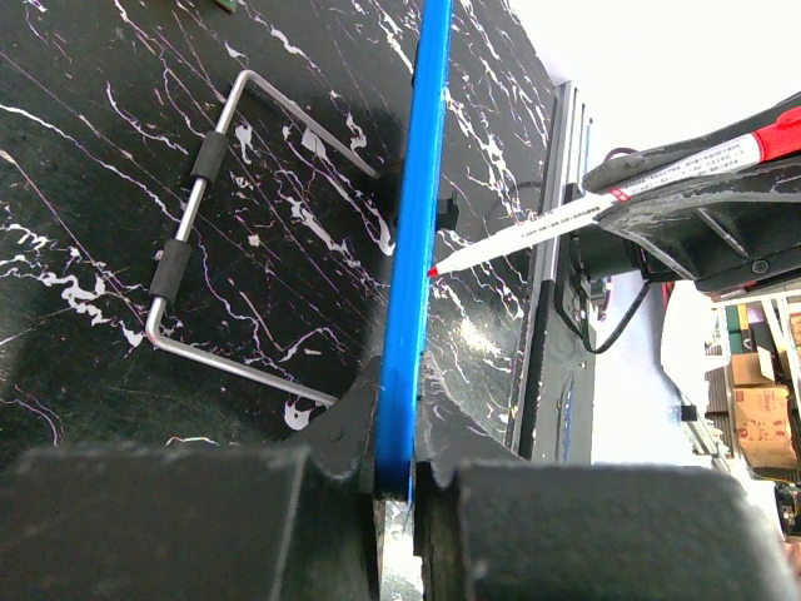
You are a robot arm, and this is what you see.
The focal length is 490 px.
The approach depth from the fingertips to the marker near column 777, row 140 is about 3 inches.
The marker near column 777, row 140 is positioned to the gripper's right.
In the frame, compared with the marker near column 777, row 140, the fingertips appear lower.
